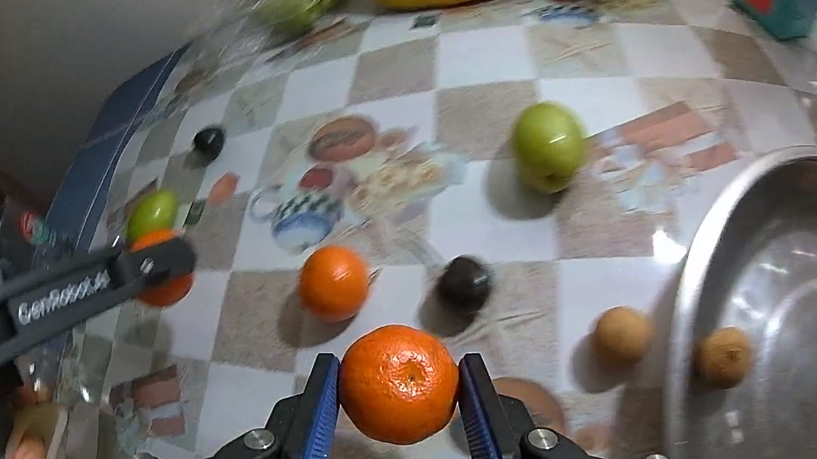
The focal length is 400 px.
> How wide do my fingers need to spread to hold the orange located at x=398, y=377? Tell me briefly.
3.4cm, roughly.
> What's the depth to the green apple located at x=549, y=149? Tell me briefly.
16.7cm.
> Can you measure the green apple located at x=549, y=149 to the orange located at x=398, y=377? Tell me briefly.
Estimated: 12.5cm.
